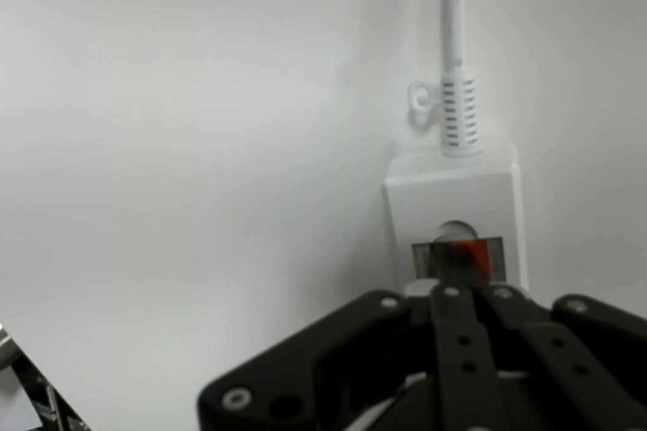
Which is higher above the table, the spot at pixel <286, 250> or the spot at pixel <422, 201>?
The spot at pixel <422, 201>.
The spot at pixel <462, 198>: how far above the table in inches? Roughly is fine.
1in.
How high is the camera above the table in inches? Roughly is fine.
7in.
